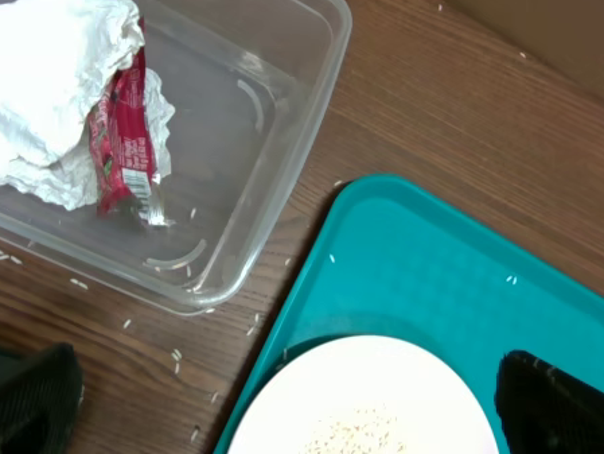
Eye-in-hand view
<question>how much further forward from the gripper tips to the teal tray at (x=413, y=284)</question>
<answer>About 7.8 inches, forward only.</answer>
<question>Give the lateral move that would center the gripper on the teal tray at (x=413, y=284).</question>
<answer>Approximately 3.6 inches to the right.</answer>
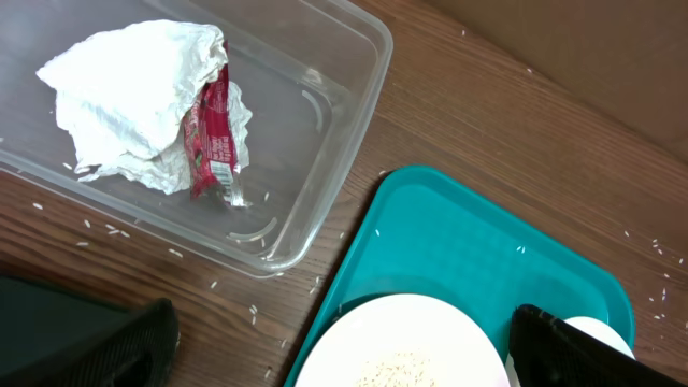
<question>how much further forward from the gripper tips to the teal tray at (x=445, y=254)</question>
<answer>About 7.8 inches, forward only.</answer>
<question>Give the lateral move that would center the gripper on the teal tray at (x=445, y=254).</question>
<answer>Approximately 3.7 inches to the right.</answer>
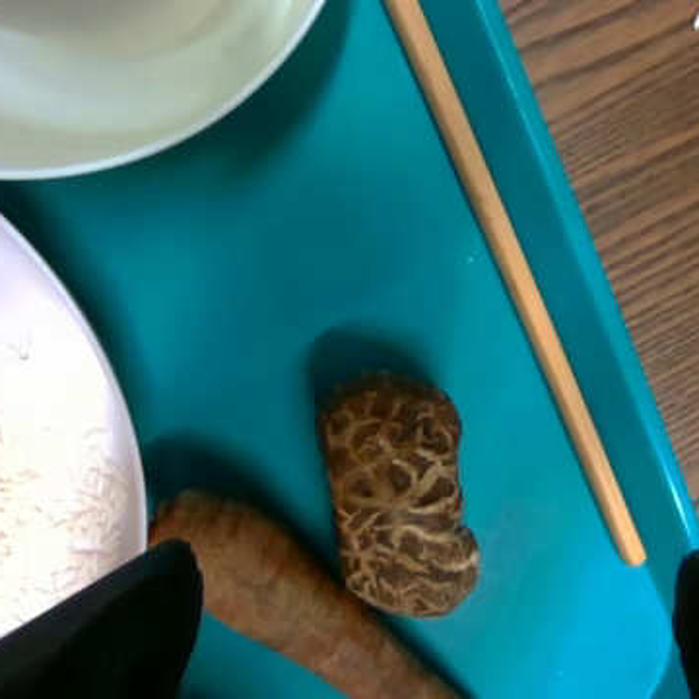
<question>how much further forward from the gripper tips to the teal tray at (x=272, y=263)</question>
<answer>About 3.2 inches, forward only.</answer>
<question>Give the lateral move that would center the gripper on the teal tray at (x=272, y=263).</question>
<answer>Approximately 1.6 inches to the left.</answer>
